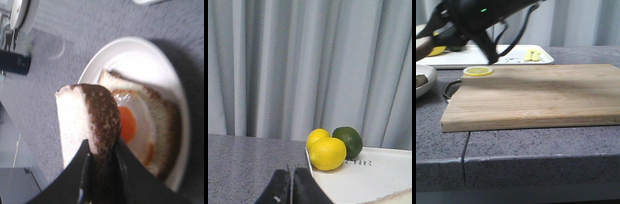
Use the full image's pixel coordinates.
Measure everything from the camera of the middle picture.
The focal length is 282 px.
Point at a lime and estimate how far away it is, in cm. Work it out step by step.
Position in the image: (348, 140)
Endpoints: (341, 126), (357, 155)
Size in pixels = √((357 - 341)² + (155 - 126)²) = 33 px
Real size ≈ 7.3 cm
Distance from the camera = focal length × real size / size in pixels = 282 × 7.3 / 33 = 62.4 cm
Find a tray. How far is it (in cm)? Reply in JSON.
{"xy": [394, 180], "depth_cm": 54.7}
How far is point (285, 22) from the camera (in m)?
0.703
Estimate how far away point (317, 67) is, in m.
0.698
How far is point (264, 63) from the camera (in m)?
0.703
